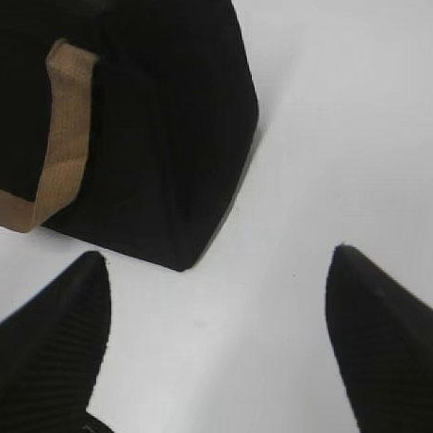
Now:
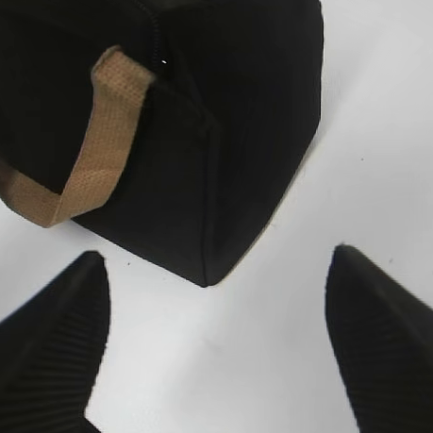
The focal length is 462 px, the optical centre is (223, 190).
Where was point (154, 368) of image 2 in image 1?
[142, 352]
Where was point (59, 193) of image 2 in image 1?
[36, 196]
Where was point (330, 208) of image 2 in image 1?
[285, 188]
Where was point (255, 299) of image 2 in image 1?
[228, 276]
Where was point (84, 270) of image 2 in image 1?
on the gripper
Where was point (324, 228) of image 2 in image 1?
[282, 206]
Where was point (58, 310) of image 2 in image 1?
on the gripper
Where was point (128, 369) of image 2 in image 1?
[119, 357]
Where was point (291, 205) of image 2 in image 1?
[250, 190]
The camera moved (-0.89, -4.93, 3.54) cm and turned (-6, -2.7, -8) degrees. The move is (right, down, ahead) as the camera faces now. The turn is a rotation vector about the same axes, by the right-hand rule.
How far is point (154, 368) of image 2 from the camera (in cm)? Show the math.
In image 1: (142, 352)
Lens distortion: small
With the camera's turn undone = (142, 352) rotated by (6, 2.7, 8) degrees = (149, 288)
Shift in y = 288 - 368 = -80 px
Pixels from centre = 288 - 190 = 98 px
Depth = (focal length * move down - pixels from centre * move ahead) / shift = (462 * (-4.93) - 98 * 3.54) / (-80) = (-2277.66 - 346.92) / (-80) = -2624.58 / (-80) = 32.8 cm
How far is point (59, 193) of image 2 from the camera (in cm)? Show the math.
In image 1: (36, 196)
Lens distortion: small
With the camera's turn undone = (36, 196) rotated by (6, 2.7, 8) degrees = (64, 124)
Shift in y = 124 - 193 = -69 px
Pixels from centre = 124 - 190 = -66 px
Depth = (focal length * move down - pixels from centre * move ahead) / shift = (462 * (-4.93) - (-66) * 3.54) / (-69) = (-2277.66 - (-233.64)) / (-69) = -2044.02 / (-69) = 29.6 cm
